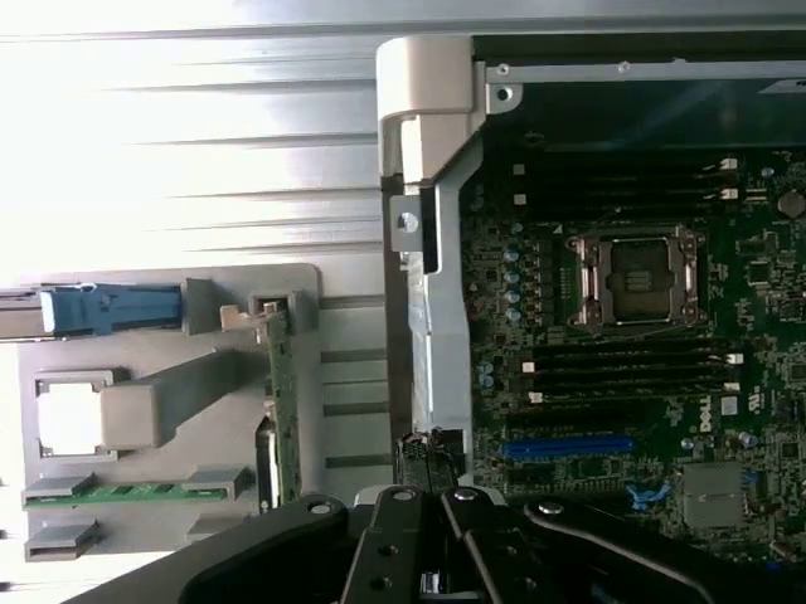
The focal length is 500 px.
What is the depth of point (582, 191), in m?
0.35
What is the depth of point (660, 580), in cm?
8.2
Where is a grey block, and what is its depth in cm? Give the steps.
Position in the image: (66, 541)
Edges: (59, 526), (64, 561)
Size in the image = √((64 - 59)² + (561 - 526)²) = 35 px
Actual size ≈ 2.5 cm
Distance = focal length · actual size / size in the image = 500 · 2.5 / 35 = 35.7 cm
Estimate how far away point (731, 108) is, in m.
0.27
